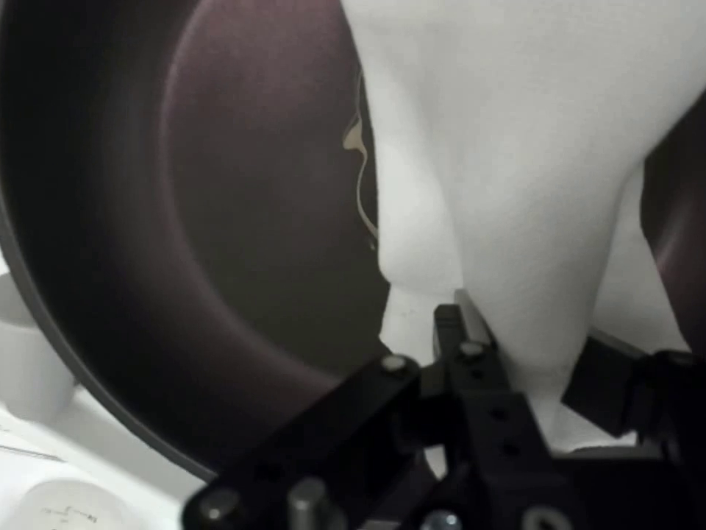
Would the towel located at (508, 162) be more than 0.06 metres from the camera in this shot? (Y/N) Y
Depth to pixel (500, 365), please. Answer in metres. About 0.117 metres.
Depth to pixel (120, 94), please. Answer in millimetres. About 226 millimetres.
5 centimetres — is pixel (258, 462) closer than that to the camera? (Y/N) N
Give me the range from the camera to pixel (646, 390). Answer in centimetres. 11.5 centimetres.
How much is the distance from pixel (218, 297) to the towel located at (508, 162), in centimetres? 17.9 centimetres or so.
